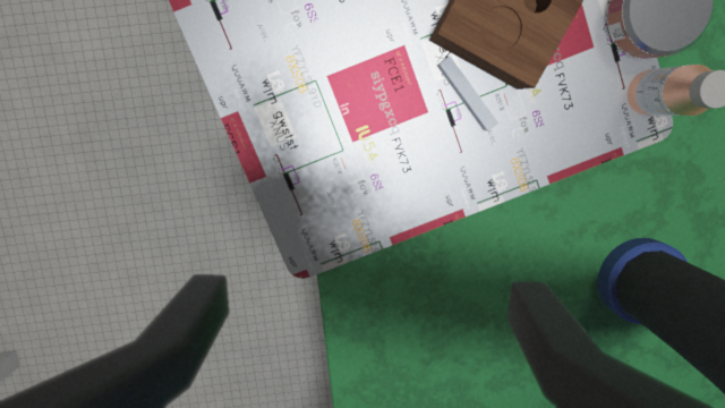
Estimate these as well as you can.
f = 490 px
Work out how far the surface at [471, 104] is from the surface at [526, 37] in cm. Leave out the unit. 7.5
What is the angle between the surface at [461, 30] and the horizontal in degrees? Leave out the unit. 0
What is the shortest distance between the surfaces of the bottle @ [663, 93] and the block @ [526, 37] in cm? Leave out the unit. 9.8
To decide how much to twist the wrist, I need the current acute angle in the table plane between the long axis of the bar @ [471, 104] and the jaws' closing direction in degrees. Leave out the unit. 51
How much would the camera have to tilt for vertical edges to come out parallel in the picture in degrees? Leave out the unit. 79
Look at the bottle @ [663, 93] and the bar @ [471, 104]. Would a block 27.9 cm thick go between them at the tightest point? No.
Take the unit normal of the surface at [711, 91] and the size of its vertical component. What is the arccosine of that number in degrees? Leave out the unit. 0
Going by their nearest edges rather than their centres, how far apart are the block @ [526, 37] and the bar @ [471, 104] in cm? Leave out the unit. 0.5
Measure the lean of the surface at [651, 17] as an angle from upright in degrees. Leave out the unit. 90
